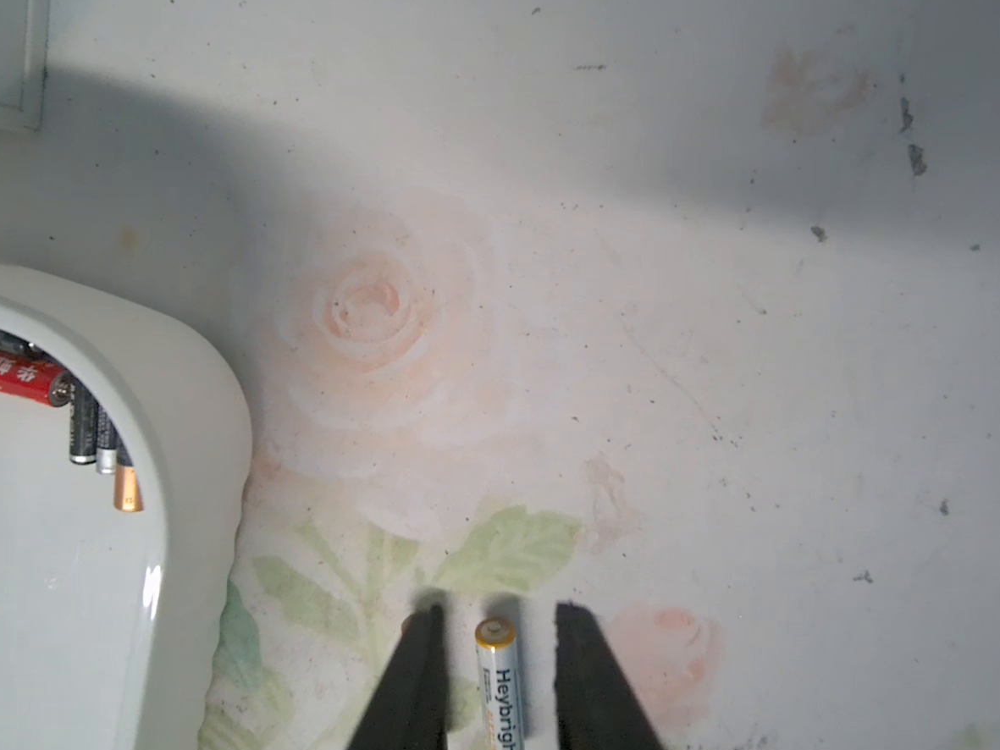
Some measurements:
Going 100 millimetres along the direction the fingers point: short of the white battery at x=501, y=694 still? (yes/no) No.
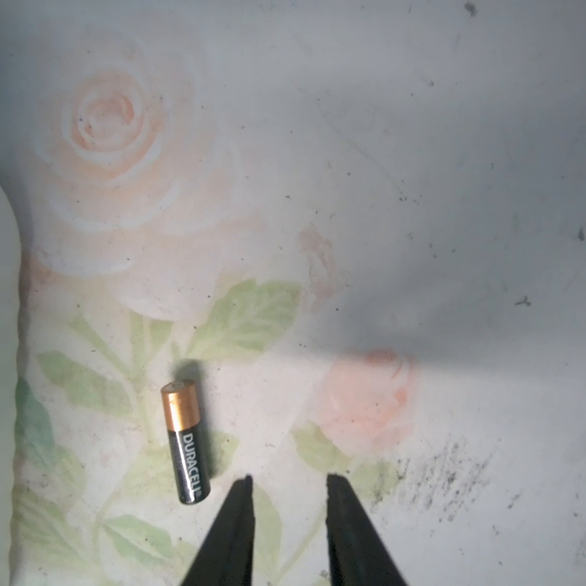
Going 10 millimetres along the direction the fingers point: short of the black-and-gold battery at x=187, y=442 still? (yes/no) Yes.
